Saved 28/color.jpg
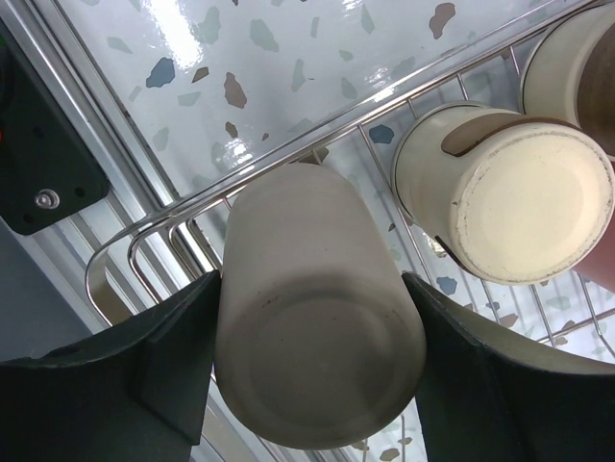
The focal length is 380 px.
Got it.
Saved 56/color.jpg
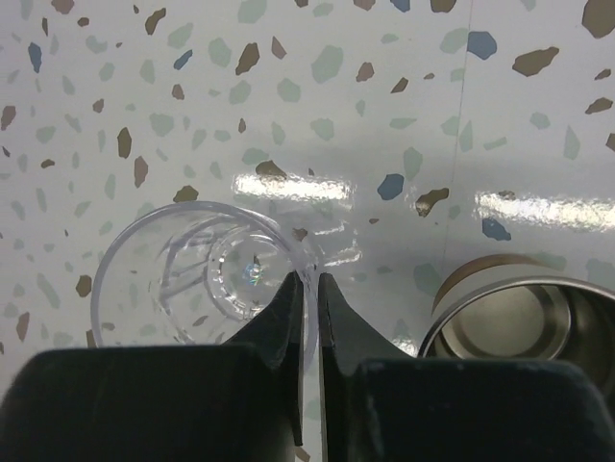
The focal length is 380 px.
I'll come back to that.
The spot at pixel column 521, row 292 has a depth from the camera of 19 centimetres.
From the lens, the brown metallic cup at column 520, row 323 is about 19 centimetres away.
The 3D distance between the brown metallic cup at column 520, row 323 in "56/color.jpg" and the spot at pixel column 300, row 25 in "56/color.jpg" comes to 20 centimetres.
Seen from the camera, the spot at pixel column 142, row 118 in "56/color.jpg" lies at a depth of 25 centimetres.
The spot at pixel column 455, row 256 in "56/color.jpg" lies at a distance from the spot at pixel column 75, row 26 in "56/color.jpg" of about 29 centimetres.
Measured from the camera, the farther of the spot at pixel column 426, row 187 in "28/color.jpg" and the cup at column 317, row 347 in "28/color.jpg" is the spot at pixel column 426, row 187 in "28/color.jpg".
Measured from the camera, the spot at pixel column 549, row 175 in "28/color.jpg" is 14 centimetres away.
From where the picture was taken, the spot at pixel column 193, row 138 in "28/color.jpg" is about 24 centimetres away.
